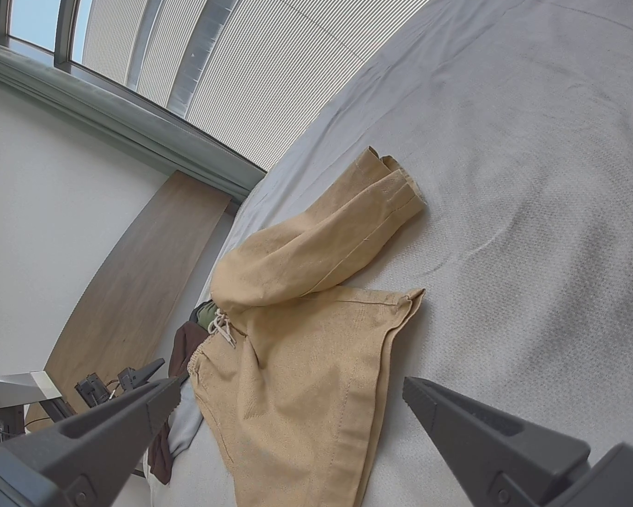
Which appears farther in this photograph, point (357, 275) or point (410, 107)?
point (410, 107)

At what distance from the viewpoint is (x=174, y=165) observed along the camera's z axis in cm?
122.5

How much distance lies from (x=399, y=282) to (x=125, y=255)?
118.0 cm

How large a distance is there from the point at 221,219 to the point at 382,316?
1.32m

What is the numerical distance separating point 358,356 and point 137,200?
1453 millimetres

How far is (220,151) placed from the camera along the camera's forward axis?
1190mm

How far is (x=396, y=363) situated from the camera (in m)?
0.15

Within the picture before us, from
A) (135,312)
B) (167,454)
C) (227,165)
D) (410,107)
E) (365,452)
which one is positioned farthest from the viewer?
(227,165)

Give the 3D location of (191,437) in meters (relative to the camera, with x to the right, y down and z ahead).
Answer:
(-0.233, 0.356, 0.349)

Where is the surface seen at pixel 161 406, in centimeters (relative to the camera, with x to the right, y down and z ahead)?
(-5.7, 5.7, 6.8)

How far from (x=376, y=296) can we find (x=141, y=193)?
146.6 cm

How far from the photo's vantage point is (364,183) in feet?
0.84

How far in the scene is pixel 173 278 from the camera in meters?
1.00

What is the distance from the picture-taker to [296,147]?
942 millimetres

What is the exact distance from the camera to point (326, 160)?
490 millimetres

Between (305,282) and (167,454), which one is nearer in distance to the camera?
(305,282)

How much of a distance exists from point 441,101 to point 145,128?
1.41 meters

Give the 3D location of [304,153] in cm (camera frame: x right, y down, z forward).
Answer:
(-3.3, -30.9, 71.5)

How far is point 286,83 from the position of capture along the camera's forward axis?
99.5 cm

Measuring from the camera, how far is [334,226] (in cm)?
21.6

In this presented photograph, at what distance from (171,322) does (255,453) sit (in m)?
0.94

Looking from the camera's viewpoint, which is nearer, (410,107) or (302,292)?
(302,292)

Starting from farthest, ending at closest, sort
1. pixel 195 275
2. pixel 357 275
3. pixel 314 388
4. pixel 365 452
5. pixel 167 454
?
pixel 195 275
pixel 167 454
pixel 357 275
pixel 314 388
pixel 365 452
